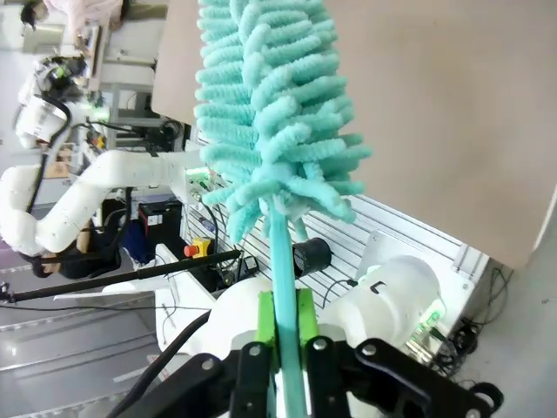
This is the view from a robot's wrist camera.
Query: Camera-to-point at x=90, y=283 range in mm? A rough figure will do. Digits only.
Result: 540
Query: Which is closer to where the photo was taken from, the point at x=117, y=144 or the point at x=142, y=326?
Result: point at x=117, y=144
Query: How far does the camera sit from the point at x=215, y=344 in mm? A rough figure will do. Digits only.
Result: 357
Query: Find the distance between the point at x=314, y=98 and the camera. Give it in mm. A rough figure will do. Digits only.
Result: 116
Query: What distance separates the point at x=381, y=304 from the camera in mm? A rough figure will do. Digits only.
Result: 426
